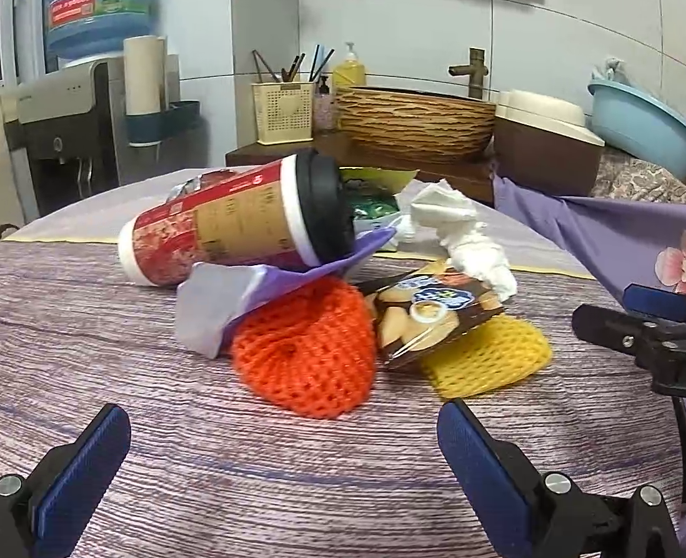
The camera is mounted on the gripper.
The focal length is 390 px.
* **lens-to-pixel (278, 62) distance:** 94.3 centimetres
* **distant one of pixel (387, 435), pixel (265, 49):** pixel (265, 49)
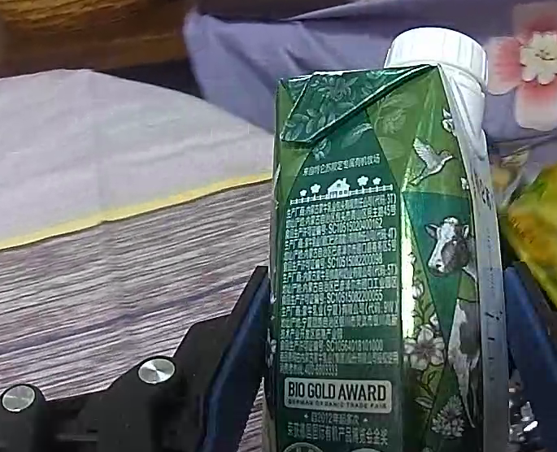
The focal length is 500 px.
* **lens-to-pixel (429, 319) distance:** 8.6 centimetres
* **distant one of pixel (61, 344), pixel (432, 317):** pixel (61, 344)
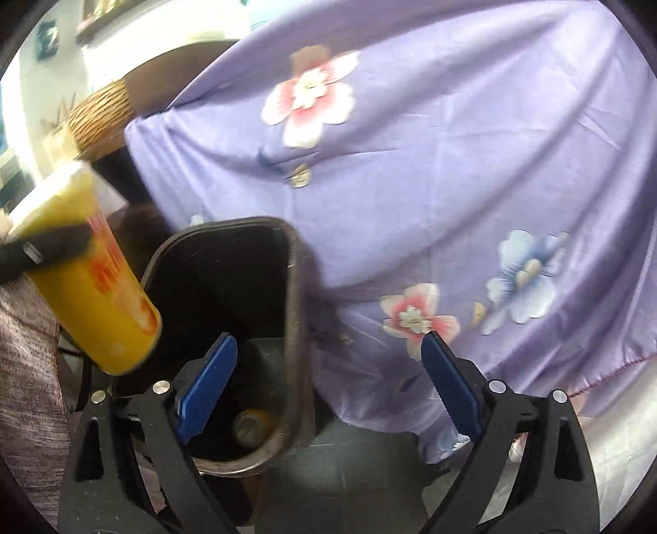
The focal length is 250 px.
* **lens-to-pixel (158, 388) distance:** 6.4 centimetres
* **distant one of pixel (538, 254), pixel (534, 324):** pixel (538, 254)
